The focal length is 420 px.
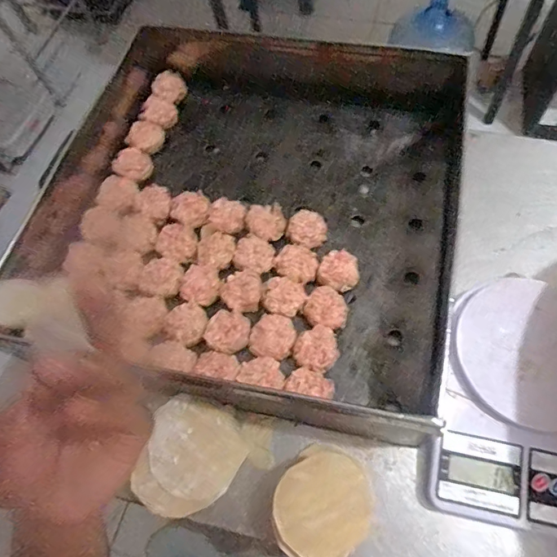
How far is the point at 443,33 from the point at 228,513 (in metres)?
1.387

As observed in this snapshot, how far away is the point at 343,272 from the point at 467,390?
15.9 centimetres

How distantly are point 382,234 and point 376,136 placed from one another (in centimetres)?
13.9

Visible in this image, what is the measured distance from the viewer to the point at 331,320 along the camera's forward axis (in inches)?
15.64

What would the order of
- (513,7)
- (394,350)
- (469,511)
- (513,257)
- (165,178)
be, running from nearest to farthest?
1. (469,511)
2. (394,350)
3. (513,257)
4. (165,178)
5. (513,7)

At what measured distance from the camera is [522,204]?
0.463 metres

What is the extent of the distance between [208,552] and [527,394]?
0.383 m

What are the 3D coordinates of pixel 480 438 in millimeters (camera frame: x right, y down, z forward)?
(174, 138, 348)

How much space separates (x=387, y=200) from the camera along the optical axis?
1.552ft

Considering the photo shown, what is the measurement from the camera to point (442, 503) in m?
0.340

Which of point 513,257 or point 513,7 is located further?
point 513,7

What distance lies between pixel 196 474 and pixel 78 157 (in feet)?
1.155

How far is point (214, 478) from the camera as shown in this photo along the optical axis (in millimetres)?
364

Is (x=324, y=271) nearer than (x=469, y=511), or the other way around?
(x=469, y=511)

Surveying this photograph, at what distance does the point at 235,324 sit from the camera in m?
0.405

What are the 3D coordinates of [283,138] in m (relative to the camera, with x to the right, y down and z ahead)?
(0.007, -0.180, 0.531)

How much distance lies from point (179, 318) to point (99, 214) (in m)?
0.163

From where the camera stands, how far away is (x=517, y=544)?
0.331 meters

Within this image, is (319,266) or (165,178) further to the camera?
(165,178)

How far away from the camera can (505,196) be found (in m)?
0.467

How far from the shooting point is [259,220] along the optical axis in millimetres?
460

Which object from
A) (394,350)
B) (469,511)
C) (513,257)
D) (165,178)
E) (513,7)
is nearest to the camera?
(469,511)

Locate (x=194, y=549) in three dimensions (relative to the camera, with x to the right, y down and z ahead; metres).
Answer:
(-0.094, 0.308, 0.495)
